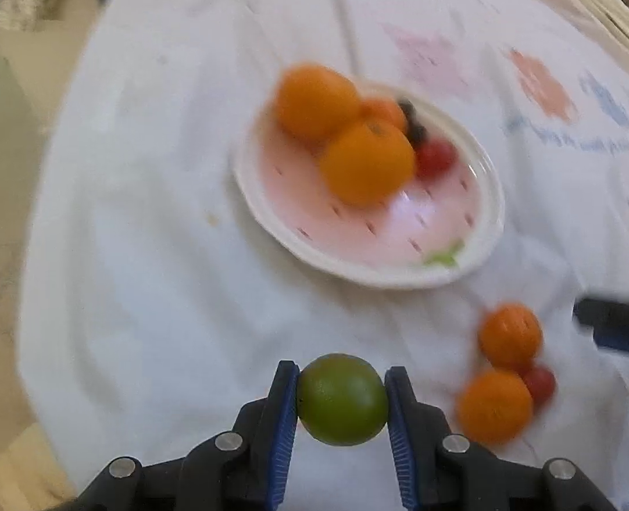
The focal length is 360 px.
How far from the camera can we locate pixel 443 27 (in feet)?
1.31

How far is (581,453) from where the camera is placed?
164 mm

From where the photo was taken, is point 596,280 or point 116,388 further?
point 596,280

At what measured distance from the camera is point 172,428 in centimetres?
15.8

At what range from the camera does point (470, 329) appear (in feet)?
0.72

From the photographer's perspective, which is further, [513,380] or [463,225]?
[463,225]

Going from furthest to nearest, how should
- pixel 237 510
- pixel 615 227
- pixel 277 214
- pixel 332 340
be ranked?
pixel 615 227, pixel 277 214, pixel 332 340, pixel 237 510

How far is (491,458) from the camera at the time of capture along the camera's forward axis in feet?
0.22

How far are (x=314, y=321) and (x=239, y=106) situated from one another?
0.607ft

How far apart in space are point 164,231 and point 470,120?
0.29 metres

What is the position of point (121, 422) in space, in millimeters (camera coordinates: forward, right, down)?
(154, -104, 85)

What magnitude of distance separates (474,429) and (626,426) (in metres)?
0.16

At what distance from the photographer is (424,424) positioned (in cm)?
8.6

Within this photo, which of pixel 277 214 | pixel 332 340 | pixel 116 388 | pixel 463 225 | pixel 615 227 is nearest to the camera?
pixel 116 388

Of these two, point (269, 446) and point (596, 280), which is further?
point (596, 280)

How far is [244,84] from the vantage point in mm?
289

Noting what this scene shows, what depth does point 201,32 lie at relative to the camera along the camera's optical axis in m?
0.29

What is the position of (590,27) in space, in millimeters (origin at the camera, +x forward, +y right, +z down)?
(517, 620, -558)

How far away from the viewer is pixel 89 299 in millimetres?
184

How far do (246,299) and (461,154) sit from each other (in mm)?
212

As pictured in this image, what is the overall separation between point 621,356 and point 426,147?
0.24m

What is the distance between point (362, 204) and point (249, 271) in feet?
0.29

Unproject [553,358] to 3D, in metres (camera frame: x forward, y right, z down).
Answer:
(0.211, 0.173, 0.073)
